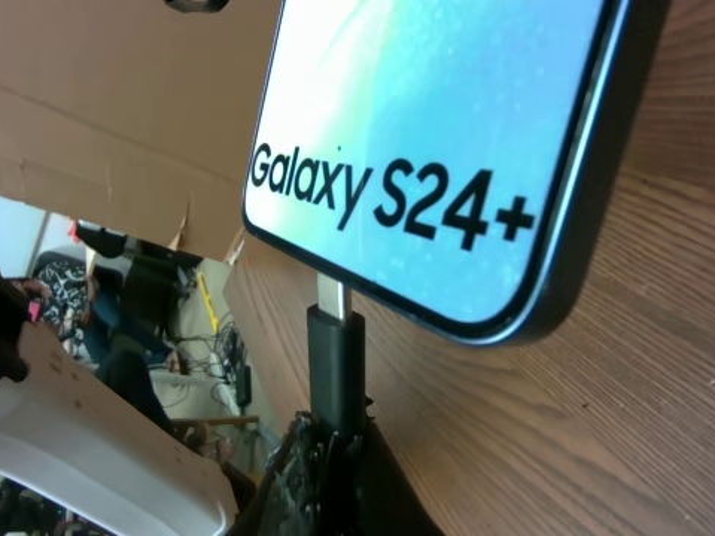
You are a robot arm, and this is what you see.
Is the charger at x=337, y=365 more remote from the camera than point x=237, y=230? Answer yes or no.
No

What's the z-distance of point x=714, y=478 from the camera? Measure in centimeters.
25.4 cm

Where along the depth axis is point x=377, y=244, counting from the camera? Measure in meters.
0.066 m

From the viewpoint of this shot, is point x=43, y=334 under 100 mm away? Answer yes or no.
No

